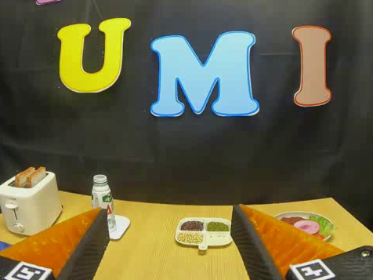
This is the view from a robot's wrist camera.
From the camera's viewpoint, is the small bottle at column 103, row 197 closer in than the table at column 145, row 264? Answer: No.
Quick one: depth of the toaster at column 28, row 202? Answer: 576 millimetres.
Compute the depth of the divided dish at column 205, row 233 in camera coordinates. Answer: 708 millimetres.
From where this photo was taken, how far away is the point at column 56, row 214? Answer: 743 millimetres.
Could you estimate how far the point at column 350, row 139 is from the camera? Answer: 826 millimetres.
Find the distance between the point at column 91, row 149 and the camera. Answer: 959 millimetres.
Say which is more distant from the camera: the point at column 335, row 117 or the point at column 46, row 211. Answer: The point at column 335, row 117.
Give the depth of the point at column 146, row 26 relative to the camera. Answer: 843 millimetres.
